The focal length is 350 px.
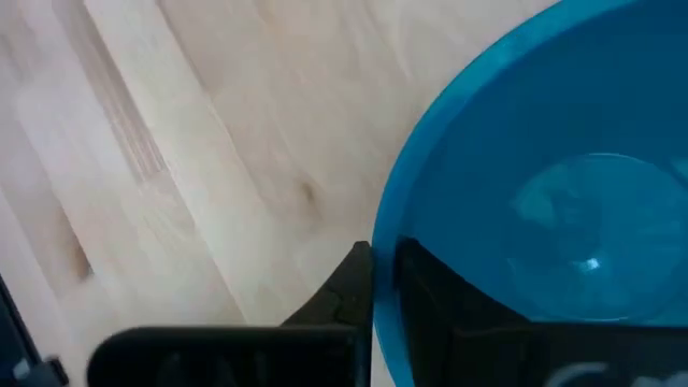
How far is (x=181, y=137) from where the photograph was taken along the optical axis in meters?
0.196

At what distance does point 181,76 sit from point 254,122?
5.3 cm

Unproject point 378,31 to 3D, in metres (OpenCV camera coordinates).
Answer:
(0.015, -0.073, 0.153)

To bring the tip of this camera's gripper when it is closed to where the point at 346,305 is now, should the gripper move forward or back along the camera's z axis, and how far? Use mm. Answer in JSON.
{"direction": "back", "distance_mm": 45}

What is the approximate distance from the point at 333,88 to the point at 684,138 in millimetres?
132

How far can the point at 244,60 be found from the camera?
0.579 ft

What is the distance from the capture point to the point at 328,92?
0.164 m

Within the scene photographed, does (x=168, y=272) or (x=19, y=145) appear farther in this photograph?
(x=19, y=145)

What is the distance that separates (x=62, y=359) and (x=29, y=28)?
0.771 ft

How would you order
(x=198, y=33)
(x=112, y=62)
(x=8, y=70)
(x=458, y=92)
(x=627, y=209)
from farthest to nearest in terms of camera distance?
1. (x=8, y=70)
2. (x=112, y=62)
3. (x=198, y=33)
4. (x=627, y=209)
5. (x=458, y=92)

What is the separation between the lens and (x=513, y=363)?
3.9 cm

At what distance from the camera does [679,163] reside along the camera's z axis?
119mm

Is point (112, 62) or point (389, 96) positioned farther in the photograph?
point (112, 62)

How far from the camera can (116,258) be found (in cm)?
22.6

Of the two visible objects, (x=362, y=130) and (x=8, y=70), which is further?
(x=8, y=70)

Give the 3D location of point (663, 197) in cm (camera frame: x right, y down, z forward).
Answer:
(11.5, 0.1, 12.4)

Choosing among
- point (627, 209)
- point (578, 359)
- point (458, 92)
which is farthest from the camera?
point (627, 209)

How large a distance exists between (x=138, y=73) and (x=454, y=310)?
217 millimetres

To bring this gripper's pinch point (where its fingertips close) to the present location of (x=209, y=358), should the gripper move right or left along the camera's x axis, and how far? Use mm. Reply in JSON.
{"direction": "left", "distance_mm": 24}

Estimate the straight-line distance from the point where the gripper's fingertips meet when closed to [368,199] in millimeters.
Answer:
58

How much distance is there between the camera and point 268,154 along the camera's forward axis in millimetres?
179

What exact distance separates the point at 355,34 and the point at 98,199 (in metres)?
0.194

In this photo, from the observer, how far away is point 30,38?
22.5 centimetres

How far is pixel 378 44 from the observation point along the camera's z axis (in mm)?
154

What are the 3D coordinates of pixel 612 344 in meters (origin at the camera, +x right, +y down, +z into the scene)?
(0.027, 0.015, 0.034)

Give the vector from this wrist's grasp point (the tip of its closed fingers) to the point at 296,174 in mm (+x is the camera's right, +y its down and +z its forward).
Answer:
(-35, -29, 66)

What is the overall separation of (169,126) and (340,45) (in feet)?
0.360
